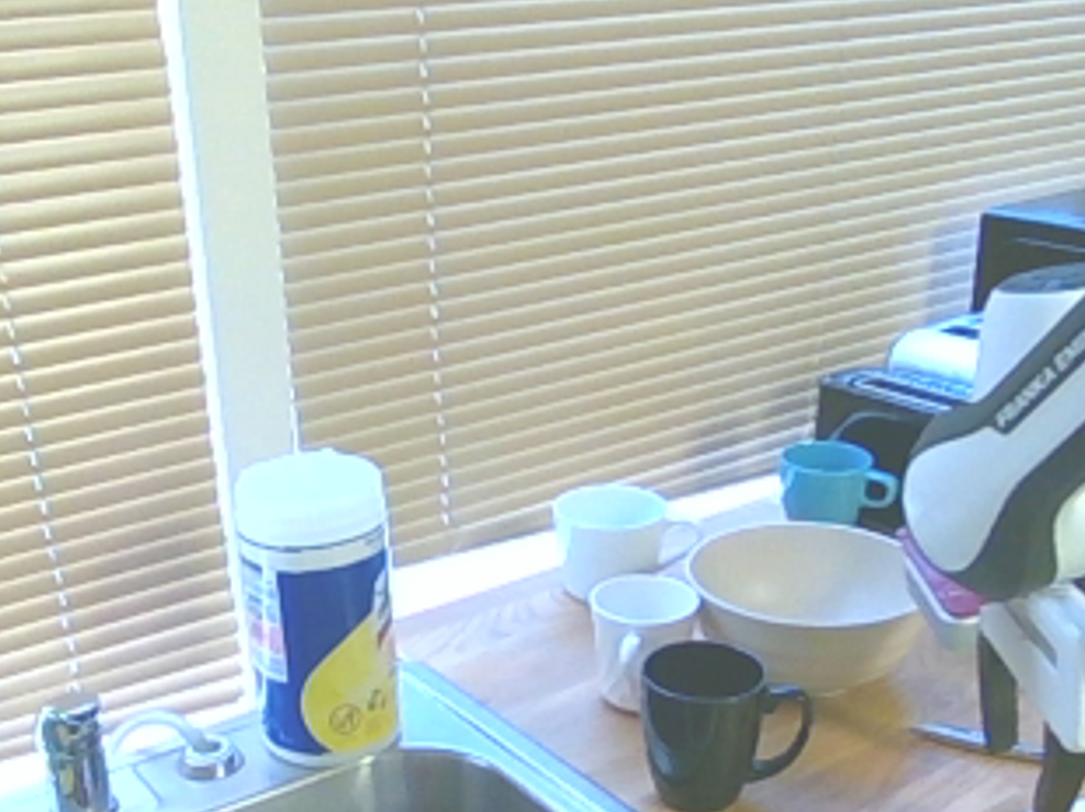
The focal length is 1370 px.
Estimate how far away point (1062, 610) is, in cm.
77.0
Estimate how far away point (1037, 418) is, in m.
0.60
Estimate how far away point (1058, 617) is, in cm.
76.6
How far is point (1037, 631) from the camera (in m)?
0.80
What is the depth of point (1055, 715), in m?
0.78
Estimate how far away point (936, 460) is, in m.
0.67
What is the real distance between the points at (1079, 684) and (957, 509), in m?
0.17
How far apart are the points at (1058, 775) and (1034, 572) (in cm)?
23.3
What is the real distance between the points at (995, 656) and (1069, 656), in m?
0.15
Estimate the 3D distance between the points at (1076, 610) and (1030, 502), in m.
0.18
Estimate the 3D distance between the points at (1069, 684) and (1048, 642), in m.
0.04
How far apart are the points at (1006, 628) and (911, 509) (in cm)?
20.5
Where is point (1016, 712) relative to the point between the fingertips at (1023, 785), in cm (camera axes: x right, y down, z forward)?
0.5, -4.6, 2.1
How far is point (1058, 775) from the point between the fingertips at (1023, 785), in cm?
7.7
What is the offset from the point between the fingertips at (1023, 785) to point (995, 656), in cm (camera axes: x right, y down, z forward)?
-1.8, -8.5, 0.0
